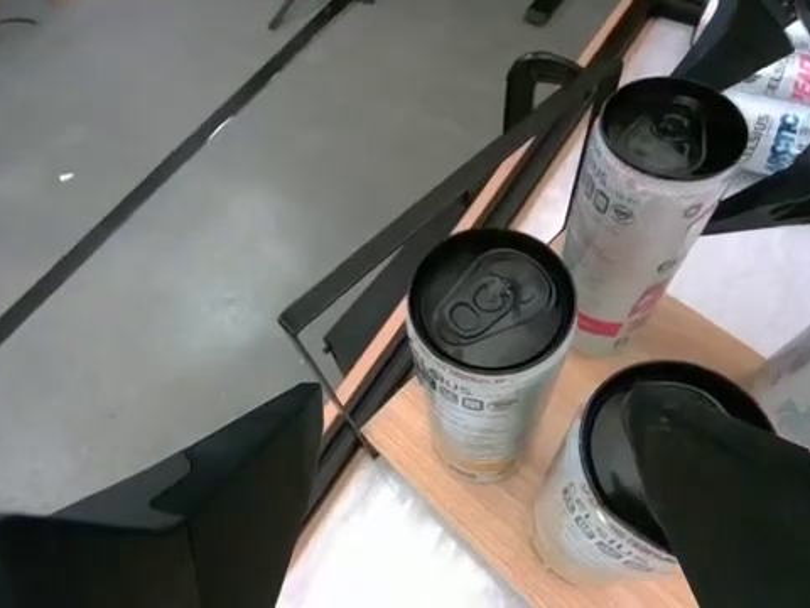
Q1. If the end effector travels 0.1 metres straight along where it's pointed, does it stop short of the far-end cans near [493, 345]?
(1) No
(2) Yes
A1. (1) No

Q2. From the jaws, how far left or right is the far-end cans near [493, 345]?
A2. 0.012 metres to the right

